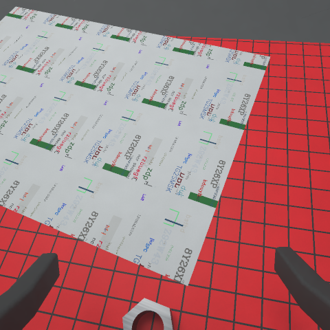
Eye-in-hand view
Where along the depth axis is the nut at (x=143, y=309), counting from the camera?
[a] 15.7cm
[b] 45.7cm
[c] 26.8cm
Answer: a
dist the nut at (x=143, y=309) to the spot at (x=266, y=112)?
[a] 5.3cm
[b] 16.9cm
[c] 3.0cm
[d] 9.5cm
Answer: b
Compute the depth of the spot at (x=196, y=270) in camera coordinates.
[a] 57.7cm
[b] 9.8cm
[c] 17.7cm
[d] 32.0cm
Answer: c
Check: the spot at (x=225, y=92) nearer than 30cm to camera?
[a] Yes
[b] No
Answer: a
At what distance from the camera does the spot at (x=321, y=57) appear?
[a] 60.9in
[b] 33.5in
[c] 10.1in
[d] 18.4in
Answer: c
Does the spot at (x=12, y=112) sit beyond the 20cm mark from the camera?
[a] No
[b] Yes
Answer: b
